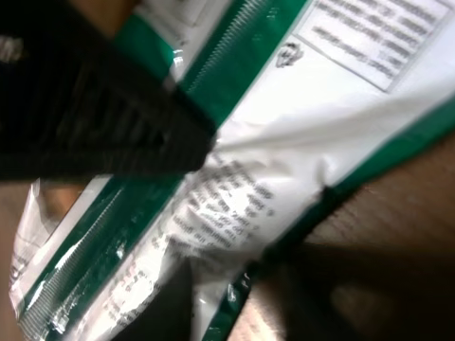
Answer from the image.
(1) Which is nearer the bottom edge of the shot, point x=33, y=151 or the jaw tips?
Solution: The jaw tips are nearer the bottom of the shot than point x=33, y=151.
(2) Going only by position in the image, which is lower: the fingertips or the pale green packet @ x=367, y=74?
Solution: In the image, the fingertips appear lower than the pale green packet @ x=367, y=74.
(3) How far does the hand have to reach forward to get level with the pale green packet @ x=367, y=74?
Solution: Looks like 1.7 cm.
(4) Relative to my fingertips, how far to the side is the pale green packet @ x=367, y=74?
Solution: Around 3.8 cm right.
